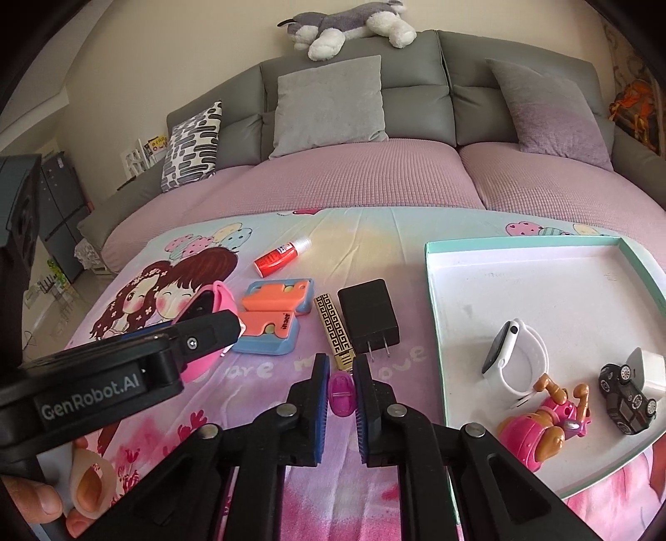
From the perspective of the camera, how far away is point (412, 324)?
0.687 feet

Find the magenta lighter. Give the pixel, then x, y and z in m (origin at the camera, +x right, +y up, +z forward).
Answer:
(341,393), at (0.002, -0.043, 0.104)

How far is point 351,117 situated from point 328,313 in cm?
72.3

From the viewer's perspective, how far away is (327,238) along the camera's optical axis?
325 millimetres

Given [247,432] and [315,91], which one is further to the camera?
[315,91]

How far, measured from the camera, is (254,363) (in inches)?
8.47

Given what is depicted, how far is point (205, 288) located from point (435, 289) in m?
0.19

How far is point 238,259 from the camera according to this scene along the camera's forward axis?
1.103ft

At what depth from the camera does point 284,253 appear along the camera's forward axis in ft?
0.98

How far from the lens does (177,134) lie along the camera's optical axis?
2.893ft

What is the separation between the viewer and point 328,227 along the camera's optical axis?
34.4 centimetres

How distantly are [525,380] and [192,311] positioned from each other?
0.24 m

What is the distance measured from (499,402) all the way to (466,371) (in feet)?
0.12

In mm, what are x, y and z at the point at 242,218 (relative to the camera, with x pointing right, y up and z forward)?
(-180, 142, 446)

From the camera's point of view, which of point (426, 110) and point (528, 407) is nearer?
point (528, 407)

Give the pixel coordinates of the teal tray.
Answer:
(433, 291)

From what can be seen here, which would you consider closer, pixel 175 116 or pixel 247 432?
pixel 247 432

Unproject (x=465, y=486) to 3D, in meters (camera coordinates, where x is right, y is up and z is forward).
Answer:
(0.035, -0.053, 0.049)

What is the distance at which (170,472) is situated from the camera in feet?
0.15
